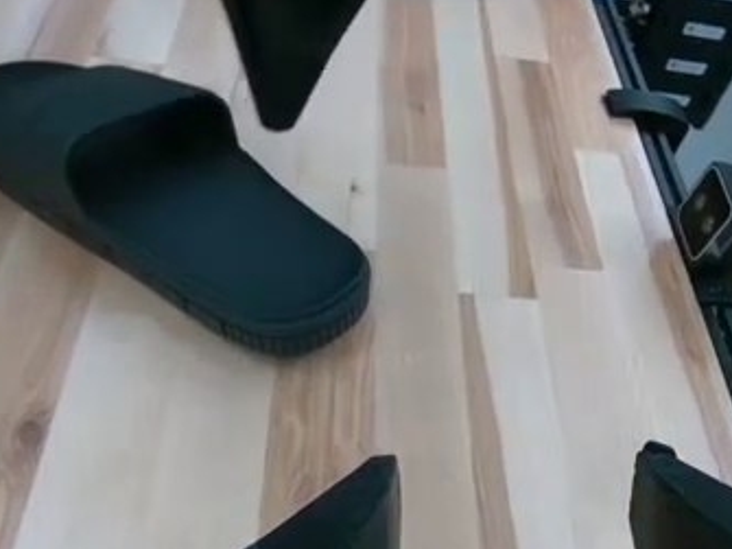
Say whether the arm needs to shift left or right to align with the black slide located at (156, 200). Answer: left
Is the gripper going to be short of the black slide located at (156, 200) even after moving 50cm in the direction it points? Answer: no
